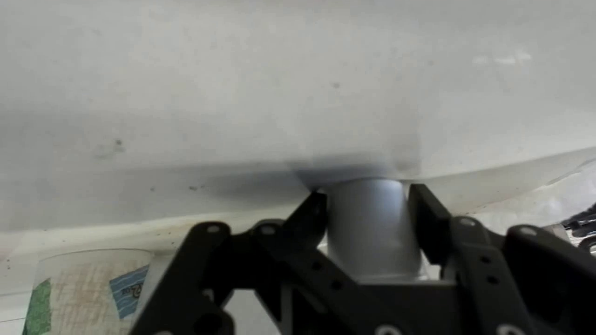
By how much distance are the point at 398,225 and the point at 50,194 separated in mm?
119

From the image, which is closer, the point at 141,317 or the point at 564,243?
the point at 141,317

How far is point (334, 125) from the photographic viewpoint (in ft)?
0.311

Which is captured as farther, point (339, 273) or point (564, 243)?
point (564, 243)

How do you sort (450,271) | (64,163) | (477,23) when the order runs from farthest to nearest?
(450,271) > (64,163) > (477,23)

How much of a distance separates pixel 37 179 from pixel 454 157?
14.1 centimetres

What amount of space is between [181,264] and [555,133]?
0.143 meters

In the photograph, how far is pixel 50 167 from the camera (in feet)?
0.293

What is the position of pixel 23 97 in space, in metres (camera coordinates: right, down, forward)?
(-0.051, -0.013, 0.063)

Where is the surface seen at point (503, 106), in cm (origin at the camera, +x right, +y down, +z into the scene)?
(6.0, -1.9, 10.1)

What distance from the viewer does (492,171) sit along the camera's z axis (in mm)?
165

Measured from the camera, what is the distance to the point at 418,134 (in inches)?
4.32

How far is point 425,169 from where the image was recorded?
0.144 m

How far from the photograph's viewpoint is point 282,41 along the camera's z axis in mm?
61

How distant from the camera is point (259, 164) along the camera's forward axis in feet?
0.361

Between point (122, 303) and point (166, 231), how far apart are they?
0.161 ft

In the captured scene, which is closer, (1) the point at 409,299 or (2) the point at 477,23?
(2) the point at 477,23

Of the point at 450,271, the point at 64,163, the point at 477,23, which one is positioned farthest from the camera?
the point at 450,271

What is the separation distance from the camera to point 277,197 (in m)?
0.147

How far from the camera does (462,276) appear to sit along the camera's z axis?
0.302 ft

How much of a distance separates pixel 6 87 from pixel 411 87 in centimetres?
8.2

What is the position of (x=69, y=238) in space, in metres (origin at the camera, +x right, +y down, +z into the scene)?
(-0.104, 0.032, 0.154)
